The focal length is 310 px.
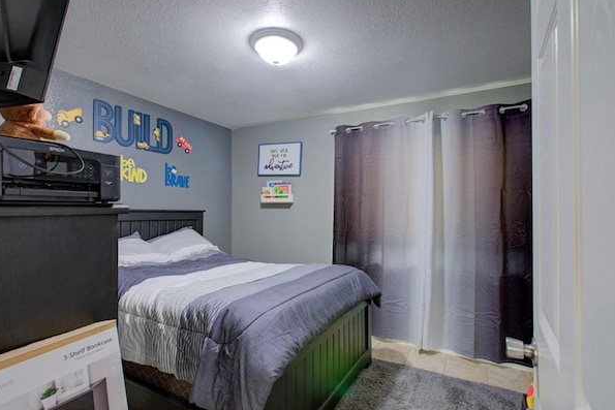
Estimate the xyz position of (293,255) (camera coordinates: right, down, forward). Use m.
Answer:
(-0.17, 0.61, 3.73)

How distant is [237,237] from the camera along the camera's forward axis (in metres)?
4.13

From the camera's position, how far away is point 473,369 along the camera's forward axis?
8.19 ft

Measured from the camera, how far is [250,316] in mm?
1436

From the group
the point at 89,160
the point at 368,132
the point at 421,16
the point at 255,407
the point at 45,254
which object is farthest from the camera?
the point at 368,132

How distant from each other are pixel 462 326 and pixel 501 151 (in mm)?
1534

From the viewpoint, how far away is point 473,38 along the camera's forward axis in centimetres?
199

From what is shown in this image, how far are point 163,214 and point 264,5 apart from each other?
232 cm

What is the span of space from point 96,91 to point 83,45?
70cm

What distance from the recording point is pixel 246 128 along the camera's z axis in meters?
4.09

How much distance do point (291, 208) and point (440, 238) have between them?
169 cm

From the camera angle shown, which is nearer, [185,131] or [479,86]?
[479,86]

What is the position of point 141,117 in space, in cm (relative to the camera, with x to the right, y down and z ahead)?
(-164, -86, 308)

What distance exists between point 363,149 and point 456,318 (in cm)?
179

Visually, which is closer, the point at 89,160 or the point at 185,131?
the point at 89,160

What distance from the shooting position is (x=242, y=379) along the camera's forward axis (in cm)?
130

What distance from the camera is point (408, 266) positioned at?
2.97 metres

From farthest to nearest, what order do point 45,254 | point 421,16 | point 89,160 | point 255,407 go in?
point 421,16 > point 255,407 > point 89,160 > point 45,254

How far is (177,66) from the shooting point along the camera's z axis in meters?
2.41

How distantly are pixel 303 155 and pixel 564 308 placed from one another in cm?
326

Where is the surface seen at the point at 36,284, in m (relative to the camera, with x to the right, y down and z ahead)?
(-0.61, 0.18, 0.70)

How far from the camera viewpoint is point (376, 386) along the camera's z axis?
2187 mm
